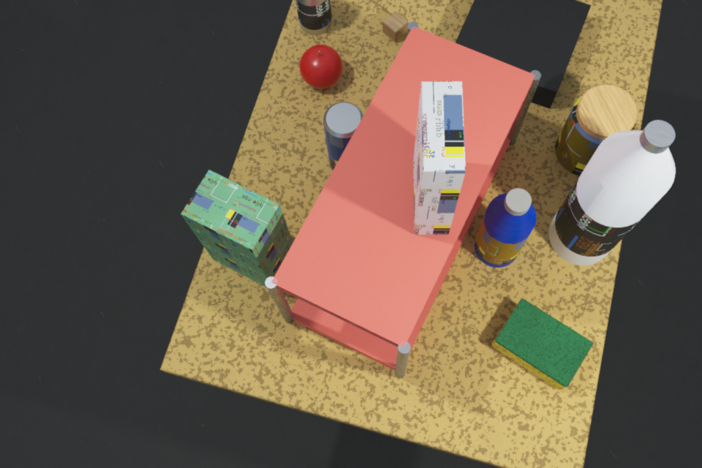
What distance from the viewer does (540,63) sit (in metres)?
1.07

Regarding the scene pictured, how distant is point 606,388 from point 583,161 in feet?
2.60

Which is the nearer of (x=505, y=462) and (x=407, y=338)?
(x=407, y=338)

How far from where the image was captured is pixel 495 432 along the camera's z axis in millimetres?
953

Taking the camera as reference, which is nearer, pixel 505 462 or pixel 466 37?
pixel 505 462

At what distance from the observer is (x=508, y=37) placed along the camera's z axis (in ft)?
3.57

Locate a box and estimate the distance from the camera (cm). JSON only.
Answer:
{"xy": [527, 36], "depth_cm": 108.7}

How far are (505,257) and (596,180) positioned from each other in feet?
0.64

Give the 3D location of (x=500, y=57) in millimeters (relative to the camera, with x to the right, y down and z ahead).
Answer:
(217, -257, 1078)

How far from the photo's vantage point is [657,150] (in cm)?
74.6

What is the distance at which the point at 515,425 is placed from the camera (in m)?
0.95

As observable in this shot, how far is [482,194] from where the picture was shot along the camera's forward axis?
3.427 ft

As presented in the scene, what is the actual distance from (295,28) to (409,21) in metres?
0.18

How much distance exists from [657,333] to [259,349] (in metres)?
1.05

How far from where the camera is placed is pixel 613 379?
163.7 cm

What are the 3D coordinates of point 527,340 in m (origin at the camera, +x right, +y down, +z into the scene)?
(0.227, 0.137, 0.953)

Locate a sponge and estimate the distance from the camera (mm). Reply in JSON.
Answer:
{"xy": [542, 344], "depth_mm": 951}

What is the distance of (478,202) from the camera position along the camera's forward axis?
1.04m
